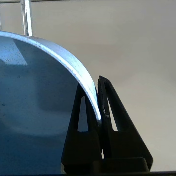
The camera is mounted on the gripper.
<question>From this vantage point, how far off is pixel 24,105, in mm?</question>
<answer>Roughly 165 millimeters.</answer>
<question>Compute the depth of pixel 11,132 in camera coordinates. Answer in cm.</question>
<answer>I'd say 16.7 centimeters.</answer>
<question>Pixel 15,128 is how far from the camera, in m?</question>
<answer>Somewhere near 0.169 meters.</answer>
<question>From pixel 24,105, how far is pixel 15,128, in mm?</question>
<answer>About 28 millimeters.</answer>
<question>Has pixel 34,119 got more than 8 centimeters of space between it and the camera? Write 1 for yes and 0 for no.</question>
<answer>1</answer>
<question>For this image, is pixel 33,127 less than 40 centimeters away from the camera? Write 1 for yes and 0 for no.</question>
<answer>1</answer>
